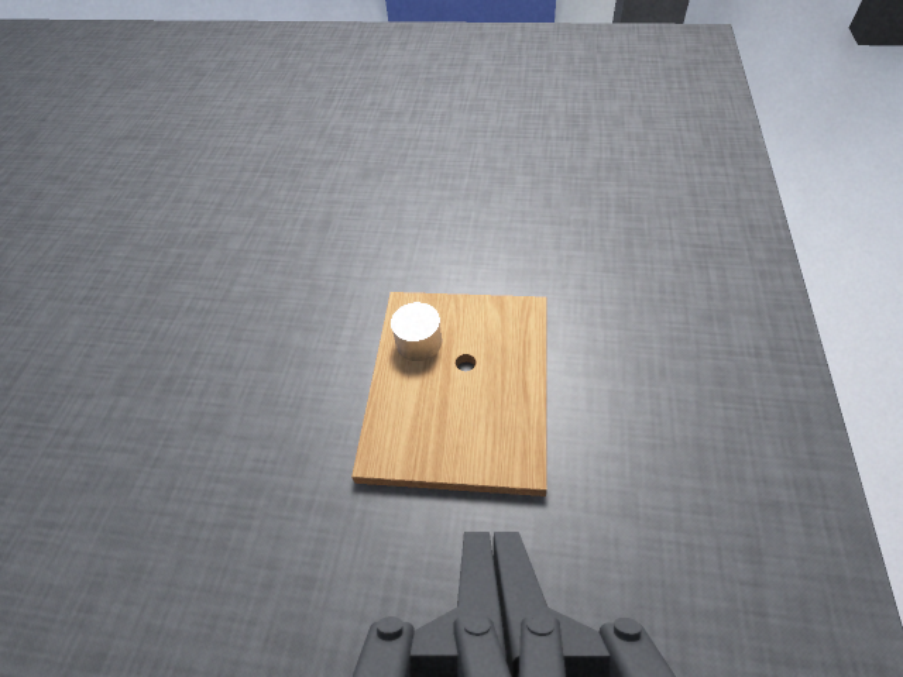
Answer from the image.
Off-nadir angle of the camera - 37°
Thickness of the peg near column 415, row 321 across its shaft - 3.8 centimetres
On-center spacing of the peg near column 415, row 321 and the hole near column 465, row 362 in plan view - 4.4 centimetres
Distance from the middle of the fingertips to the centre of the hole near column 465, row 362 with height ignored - 21.7 centimetres
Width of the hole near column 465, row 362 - 1.7 centimetres
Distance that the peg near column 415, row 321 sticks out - 2.8 centimetres
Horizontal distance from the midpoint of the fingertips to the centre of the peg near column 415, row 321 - 24.4 centimetres
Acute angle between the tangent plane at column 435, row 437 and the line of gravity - 90°
